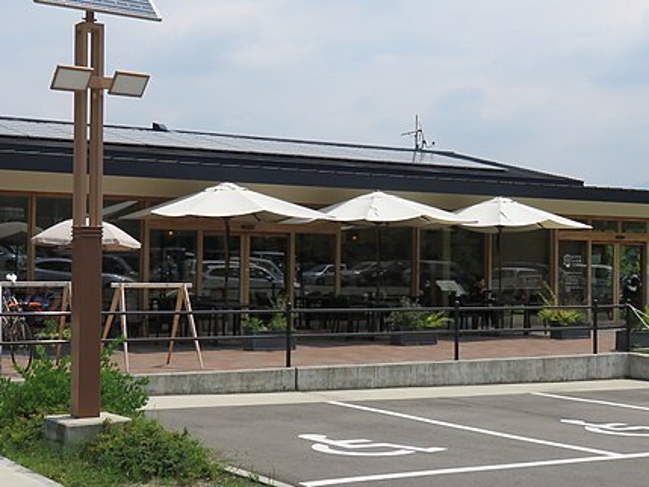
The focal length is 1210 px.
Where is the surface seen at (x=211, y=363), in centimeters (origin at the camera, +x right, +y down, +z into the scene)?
(-152, 161, 1628)

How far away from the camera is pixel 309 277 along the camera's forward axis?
22614 mm

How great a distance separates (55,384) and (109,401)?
64cm

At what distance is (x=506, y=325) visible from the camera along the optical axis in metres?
23.1

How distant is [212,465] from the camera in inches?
359

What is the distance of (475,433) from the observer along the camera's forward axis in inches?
470

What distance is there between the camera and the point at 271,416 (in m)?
12.8

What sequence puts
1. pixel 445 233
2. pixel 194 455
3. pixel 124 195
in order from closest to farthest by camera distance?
pixel 194 455 → pixel 124 195 → pixel 445 233

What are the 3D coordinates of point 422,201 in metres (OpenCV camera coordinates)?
(1.93, -0.82, 23.72)

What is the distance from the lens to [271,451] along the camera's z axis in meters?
10.4

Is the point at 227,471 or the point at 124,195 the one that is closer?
the point at 227,471

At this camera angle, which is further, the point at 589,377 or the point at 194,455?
the point at 589,377

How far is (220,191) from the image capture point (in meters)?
19.1

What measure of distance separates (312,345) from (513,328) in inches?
151

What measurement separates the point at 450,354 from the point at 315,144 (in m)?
13.5

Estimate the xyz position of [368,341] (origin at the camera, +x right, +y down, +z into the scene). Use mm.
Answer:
(736, 1632, 20305)

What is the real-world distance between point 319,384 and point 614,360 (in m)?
5.36

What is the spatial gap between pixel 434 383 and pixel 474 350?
3.06m

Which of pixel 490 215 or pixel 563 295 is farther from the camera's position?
pixel 563 295

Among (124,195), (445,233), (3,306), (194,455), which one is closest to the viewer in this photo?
(194,455)

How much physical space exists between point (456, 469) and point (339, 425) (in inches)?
108

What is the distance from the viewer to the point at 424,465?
983cm

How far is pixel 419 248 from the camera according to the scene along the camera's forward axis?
2384 cm
